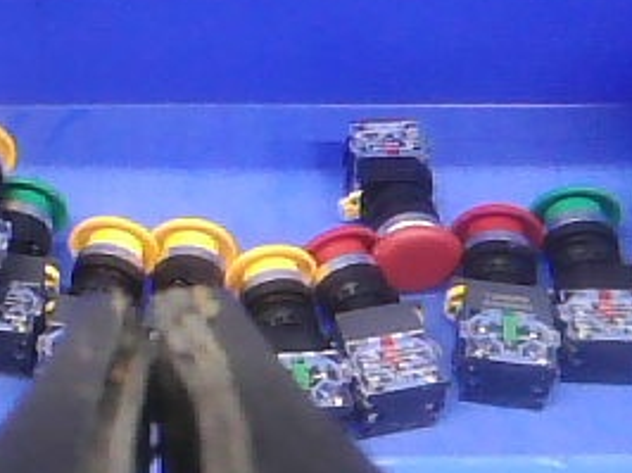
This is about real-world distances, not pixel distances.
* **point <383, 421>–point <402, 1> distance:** 19.7 centimetres.
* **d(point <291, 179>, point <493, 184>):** 9.3 centimetres.
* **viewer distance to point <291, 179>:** 54.7 centimetres.
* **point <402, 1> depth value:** 54.1 centimetres.
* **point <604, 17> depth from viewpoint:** 56.4 centimetres.
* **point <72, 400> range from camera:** 9.9 centimetres.
